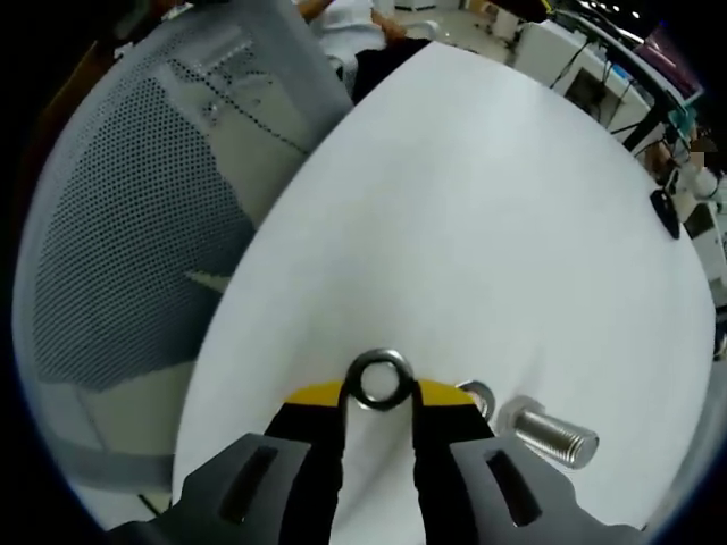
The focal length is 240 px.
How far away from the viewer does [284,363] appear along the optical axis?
126 mm

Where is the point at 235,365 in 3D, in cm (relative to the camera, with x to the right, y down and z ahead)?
(-8.6, 5.5, 12.6)

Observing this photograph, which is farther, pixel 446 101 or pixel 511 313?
pixel 446 101

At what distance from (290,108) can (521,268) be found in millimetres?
216

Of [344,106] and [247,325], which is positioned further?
[344,106]

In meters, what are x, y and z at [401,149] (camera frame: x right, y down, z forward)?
(0.021, -0.096, 0.163)

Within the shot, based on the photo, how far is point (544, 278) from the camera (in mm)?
135

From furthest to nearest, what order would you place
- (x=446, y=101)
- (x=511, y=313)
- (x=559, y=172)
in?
(x=446, y=101) → (x=559, y=172) → (x=511, y=313)

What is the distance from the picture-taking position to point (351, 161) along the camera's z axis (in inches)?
6.32

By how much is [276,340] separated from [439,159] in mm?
166

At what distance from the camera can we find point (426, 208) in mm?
149

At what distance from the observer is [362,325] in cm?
13.1

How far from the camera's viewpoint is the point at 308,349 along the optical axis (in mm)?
128

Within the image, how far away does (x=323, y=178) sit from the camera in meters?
0.157

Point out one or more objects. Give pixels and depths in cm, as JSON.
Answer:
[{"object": "washer", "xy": [376, 378], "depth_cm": 12.3}]

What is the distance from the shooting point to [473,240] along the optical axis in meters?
0.143

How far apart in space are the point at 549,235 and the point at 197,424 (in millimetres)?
293

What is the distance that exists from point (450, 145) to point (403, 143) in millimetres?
37
